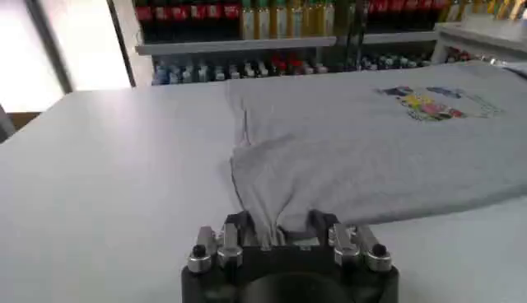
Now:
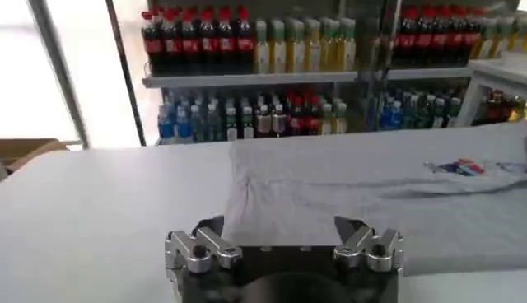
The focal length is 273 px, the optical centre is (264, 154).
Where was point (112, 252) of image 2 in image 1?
[147, 139]
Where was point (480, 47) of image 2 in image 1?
[448, 11]
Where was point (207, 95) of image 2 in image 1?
[197, 62]
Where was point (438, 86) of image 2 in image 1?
[411, 51]
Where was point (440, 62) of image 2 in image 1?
[412, 26]
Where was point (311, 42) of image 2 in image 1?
[293, 8]
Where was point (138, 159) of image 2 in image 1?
[151, 93]
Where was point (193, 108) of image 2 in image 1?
[184, 74]
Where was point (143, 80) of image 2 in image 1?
[136, 47]
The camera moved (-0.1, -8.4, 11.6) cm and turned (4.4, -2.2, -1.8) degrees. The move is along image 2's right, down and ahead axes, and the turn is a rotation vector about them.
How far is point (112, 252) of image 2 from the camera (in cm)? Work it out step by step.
Match in image 1: (147, 139)
Lens distortion: small
With the camera's turn undone = (147, 139) rotated by (-4.4, 2.2, 1.8) degrees = (160, 157)
Disparity in y = 157 − 252 = -95 px
Pixels from centre = 157 − 154 = 3 px
Depth = (focal length × move down − pixels from centre × move ahead) ÷ disparity = (273 × (-8.4) − 3 × 11.6) ÷ (-95) = (-2293.2 − 34.8) ÷ (-95) = -2328 ÷ (-95) = 24.5 cm
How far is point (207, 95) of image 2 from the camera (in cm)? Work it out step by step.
Match in image 1: (197, 62)
Lens distortion: small
With the camera's turn undone = (197, 62) rotated by (-4.4, 2.2, 1.8) degrees = (212, 84)
Disparity in y = 84 − 95 = -11 px
Pixels from centre = 84 − 154 = -70 px
Depth = (focal length × move down − pixels from centre × move ahead) ÷ disparity = (273 × (-8.4) − (-70) × 11.6) ÷ (-11) = (-2293.2 − (-812)) ÷ (-11) = -1481.2 ÷ (-11) = 134.7 cm
